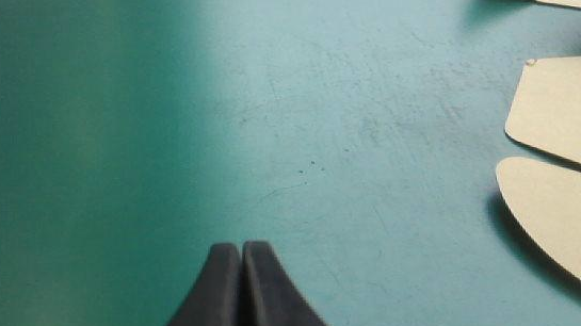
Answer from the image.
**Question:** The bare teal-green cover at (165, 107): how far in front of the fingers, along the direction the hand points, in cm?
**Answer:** 35.1 cm

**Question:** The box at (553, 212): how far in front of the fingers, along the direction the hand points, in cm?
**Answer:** 20.0 cm

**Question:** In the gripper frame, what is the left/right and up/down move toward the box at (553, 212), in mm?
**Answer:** 204 mm to the right; 90 mm down

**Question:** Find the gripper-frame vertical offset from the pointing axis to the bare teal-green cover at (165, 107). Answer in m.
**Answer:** 0.065 m down

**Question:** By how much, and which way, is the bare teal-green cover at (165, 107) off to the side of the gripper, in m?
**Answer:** 0.061 m to the left

